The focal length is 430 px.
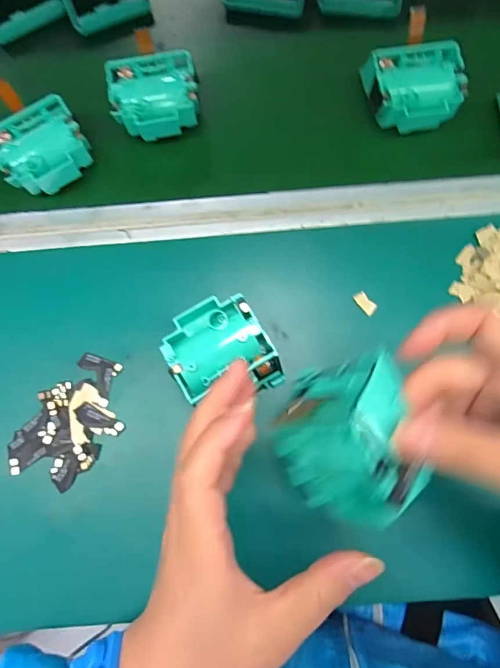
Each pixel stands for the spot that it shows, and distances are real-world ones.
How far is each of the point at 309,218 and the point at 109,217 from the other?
178 millimetres

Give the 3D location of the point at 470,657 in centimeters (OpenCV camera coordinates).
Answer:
(19.2, 28.0, 36.9)

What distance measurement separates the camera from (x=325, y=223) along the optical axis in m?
0.38

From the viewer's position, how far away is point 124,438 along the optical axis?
1.113 feet

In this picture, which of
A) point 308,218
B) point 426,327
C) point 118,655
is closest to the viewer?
point 426,327

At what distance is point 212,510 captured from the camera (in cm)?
18.8

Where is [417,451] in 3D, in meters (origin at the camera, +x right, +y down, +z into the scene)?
(0.078, 0.054, 0.197)

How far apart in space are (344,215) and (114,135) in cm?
23.0

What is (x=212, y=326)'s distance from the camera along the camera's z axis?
0.32 meters

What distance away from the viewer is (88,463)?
1.099ft

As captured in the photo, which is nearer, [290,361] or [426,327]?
[426,327]

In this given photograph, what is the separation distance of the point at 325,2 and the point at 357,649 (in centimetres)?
54.8

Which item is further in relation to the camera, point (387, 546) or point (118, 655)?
point (387, 546)

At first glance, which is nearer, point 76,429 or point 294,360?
point 76,429

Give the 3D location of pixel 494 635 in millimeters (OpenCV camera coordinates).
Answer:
(225, 277, 391)

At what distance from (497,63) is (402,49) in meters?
0.12

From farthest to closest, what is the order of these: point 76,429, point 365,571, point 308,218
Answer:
1. point 308,218
2. point 76,429
3. point 365,571

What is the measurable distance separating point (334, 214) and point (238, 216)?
0.09 m

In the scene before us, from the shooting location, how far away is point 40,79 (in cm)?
45.5

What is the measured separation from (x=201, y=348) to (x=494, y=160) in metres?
0.33

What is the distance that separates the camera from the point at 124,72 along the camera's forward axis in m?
0.38

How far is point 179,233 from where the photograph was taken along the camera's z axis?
1.244 feet

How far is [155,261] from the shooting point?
418 millimetres
